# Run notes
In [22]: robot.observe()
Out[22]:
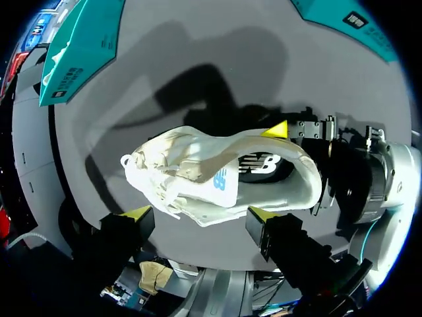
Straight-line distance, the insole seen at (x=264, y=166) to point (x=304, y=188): 7 cm.
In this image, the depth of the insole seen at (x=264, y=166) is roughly 17 cm.
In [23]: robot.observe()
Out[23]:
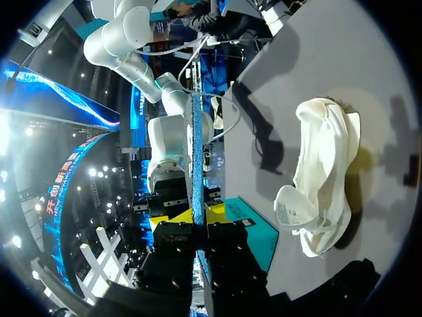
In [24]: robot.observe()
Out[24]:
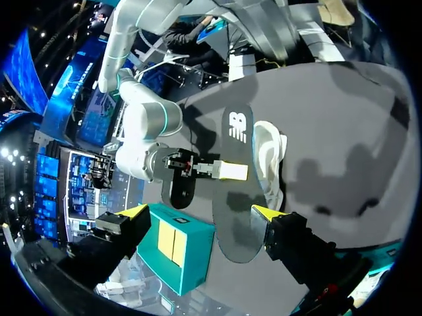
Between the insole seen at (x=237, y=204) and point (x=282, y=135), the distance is 30 cm.
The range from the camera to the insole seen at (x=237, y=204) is 19 cm.
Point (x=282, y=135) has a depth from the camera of 38 cm.
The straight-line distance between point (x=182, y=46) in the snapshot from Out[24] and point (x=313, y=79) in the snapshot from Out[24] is 137 cm.
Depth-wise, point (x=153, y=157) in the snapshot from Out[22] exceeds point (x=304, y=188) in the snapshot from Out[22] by 7 cm.
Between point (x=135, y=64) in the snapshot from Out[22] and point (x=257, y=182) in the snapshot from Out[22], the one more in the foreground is point (x=257, y=182) in the snapshot from Out[22].
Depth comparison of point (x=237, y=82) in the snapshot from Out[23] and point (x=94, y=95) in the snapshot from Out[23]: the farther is point (x=94, y=95) in the snapshot from Out[23].
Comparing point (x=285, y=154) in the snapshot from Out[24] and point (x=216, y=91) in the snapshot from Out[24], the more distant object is point (x=216, y=91) in the snapshot from Out[24].
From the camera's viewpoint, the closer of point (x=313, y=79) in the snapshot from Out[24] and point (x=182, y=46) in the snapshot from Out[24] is point (x=313, y=79) in the snapshot from Out[24].
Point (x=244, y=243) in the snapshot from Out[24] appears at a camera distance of 17 cm.
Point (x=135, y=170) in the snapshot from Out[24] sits 29 cm from the camera.
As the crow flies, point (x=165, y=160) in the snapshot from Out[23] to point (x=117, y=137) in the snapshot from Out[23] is 649 cm.
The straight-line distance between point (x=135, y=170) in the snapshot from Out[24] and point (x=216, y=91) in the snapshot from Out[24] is 51 cm.
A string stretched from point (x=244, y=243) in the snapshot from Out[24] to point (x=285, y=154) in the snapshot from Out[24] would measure 30 cm.
